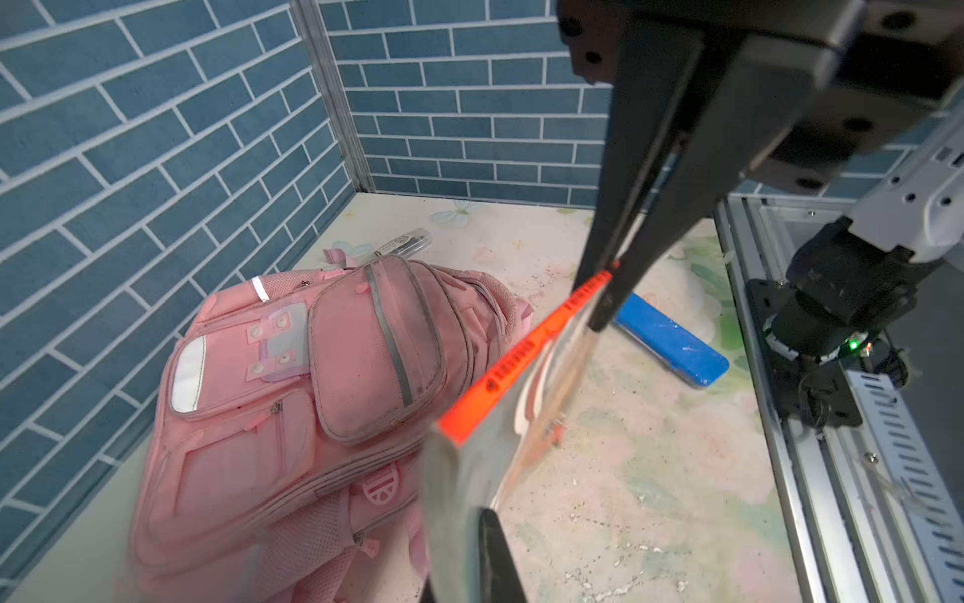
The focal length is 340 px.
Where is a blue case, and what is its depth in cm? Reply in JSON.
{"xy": [694, 361], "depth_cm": 40.0}
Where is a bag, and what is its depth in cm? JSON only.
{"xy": [316, 369], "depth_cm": 38.6}
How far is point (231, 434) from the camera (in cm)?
37.3
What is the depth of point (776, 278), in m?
0.484
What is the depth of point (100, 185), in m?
0.384
